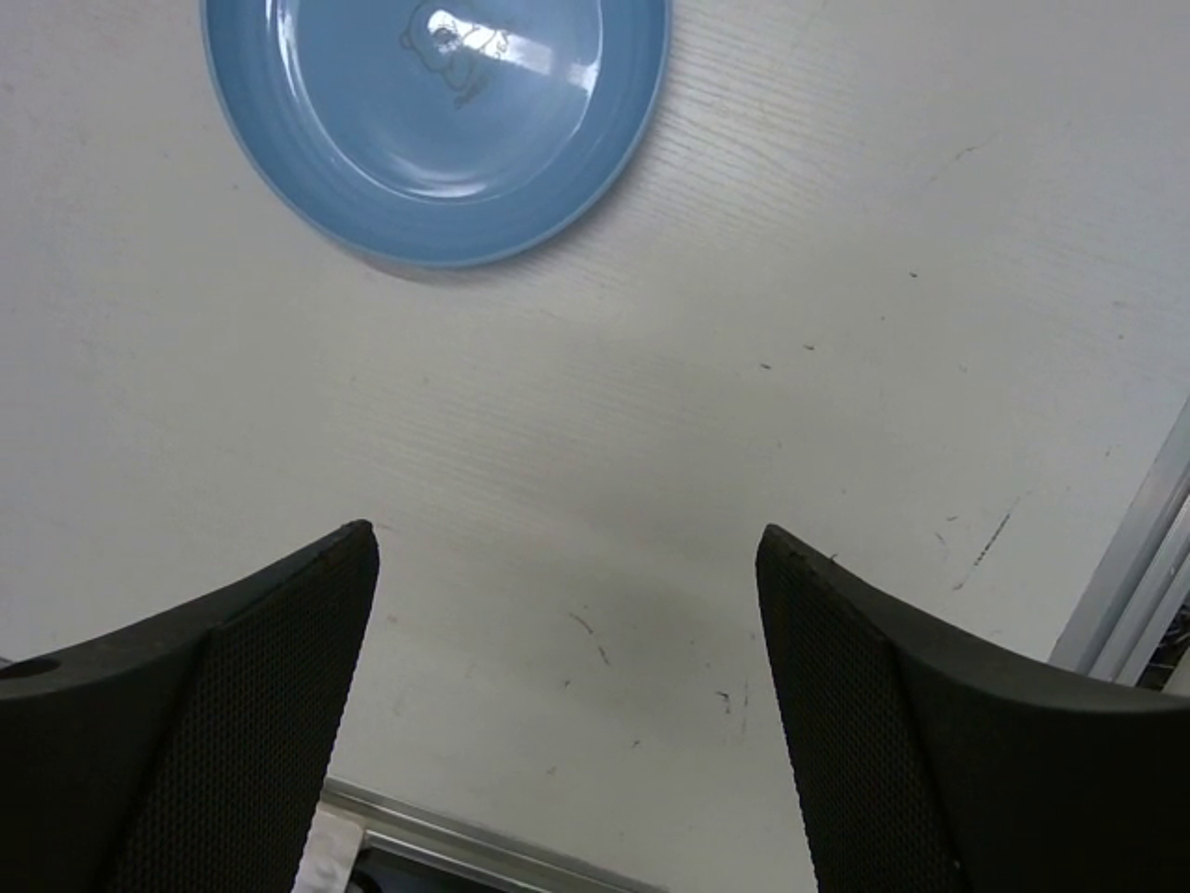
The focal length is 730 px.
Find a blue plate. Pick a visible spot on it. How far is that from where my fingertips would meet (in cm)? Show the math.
Where the fingertips would meet: pixel (564, 538), depth ≈ 14.9 cm
Blue plate: pixel (436, 131), depth ≈ 33.1 cm
Forward = object depth - fingertip depth = 33.1 - 14.9 = 18.2 cm
Right of the fingertips ≈ -6.7 cm
Down from the fingertips ≈ -16.6 cm
Distance = √(forward² + right² + down²) = √(18.2² + (-6.7)² + (-16.6)²) = 25.5 cm
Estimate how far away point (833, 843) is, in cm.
10.1
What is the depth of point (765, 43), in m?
0.32
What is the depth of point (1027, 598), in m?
0.37
